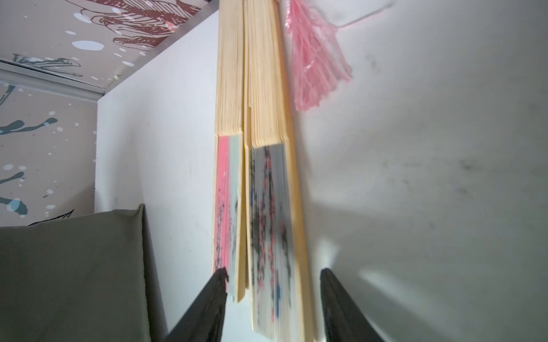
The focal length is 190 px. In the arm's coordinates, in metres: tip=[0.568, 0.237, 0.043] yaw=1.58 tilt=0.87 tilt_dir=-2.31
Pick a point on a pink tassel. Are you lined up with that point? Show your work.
Pink tassel: at (317, 59)
Going straight down, the gripper lands at: (289, 269)
Error right in the image ≈ 0.017 m
Error up in the image ≈ 0.106 m
Image right, in the arm's axes = (cos(yaw), sin(yaw)) = (cos(1.58), sin(1.58)) = (-0.009, 1.000)
Image up, in the arm's axes = (-sin(yaw), cos(yaw)) = (-1.000, -0.009)
Move = error right × image right + error up × image up = 0.017 × (-0.009, 1.000) + 0.106 × (-1.000, -0.009) = (-0.106, 0.016) m
New position = tip + move = (0.568, 0.237) + (-0.106, 0.016) = (0.462, 0.253) m
Distance to move = √((-0.106)² + 0.016²) = 0.107 m
Lined up (within 0.02 m)? 0.107 ≥ 0.02, so no
